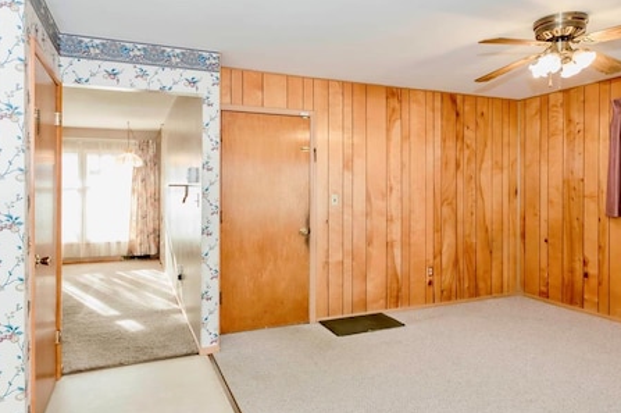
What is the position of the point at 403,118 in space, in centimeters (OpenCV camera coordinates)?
(102, -95, 471)

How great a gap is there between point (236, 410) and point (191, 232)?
215 centimetres

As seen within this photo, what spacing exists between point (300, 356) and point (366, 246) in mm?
1519

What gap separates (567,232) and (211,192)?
3.77 m

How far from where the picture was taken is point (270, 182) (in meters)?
4.16

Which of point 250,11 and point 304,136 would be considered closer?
point 250,11

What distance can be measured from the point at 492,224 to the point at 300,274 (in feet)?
8.16

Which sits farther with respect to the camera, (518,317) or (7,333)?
(518,317)

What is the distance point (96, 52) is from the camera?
128 inches

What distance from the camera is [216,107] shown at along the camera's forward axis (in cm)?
355

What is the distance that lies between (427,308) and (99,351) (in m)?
3.20

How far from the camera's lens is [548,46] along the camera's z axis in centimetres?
279

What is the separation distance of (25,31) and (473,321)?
13.5ft

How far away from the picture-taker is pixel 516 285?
5327 mm

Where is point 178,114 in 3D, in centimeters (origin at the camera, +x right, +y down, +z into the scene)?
(-156, -110, 533)

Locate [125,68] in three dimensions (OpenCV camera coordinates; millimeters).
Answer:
(-1359, -1020, 3320)

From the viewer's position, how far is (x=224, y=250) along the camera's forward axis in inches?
158

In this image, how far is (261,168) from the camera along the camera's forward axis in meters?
4.12

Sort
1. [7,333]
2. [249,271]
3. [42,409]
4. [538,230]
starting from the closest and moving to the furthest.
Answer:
[7,333]
[42,409]
[249,271]
[538,230]

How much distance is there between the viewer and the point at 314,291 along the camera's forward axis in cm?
435

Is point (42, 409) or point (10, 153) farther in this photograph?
point (42, 409)

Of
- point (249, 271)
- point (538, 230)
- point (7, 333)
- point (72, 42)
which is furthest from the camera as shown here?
point (538, 230)

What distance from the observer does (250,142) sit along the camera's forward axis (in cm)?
406
